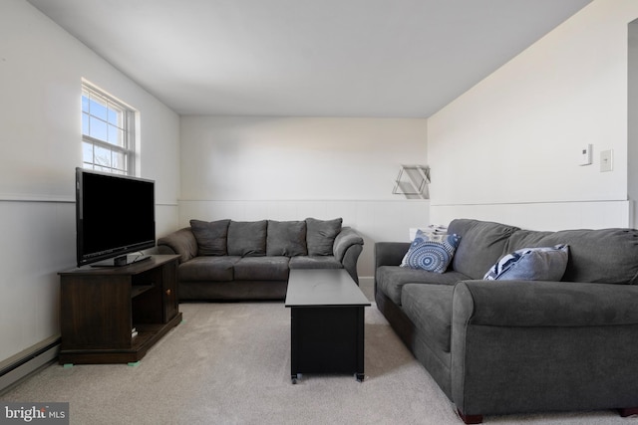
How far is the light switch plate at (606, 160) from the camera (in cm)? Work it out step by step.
Endpoints: (606, 149), (606, 172)
Physical size ≈ 13.7 cm
Size in pixels = 172 - 149 = 23 px
Focal length ≈ 310 px
Depth = focal length * physical size / size in pixels = 310 * 13.7 / 23 = 184.7 cm
